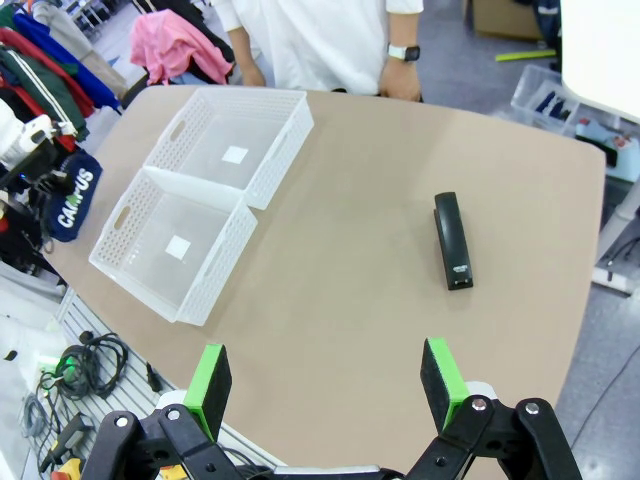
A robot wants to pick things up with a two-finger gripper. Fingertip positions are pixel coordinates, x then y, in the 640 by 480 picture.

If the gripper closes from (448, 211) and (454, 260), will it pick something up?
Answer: No

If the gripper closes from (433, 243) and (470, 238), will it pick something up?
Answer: Yes

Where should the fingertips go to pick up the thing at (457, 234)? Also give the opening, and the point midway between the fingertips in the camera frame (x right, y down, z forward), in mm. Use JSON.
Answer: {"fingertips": [[433, 246], [471, 240]], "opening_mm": 50, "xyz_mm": [168, -4, 442]}

